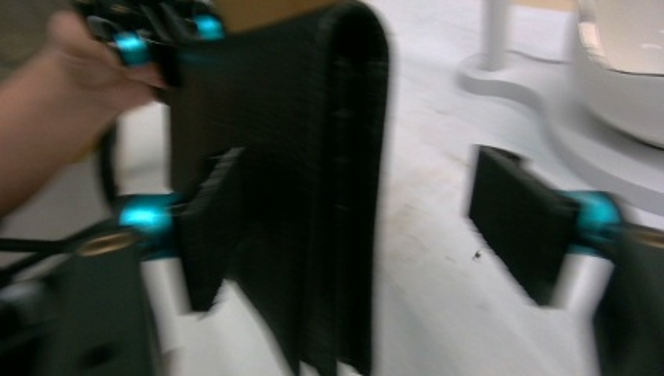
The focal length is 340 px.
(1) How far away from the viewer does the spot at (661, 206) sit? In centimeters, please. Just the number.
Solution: 17.6
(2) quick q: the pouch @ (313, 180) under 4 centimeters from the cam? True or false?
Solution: false
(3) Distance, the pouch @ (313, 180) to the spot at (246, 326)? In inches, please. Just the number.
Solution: 5.4
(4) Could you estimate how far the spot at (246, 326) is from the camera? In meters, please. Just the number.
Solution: 0.198
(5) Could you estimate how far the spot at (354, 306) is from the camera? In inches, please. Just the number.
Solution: 4.3
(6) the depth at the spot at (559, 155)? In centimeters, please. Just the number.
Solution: 22.1
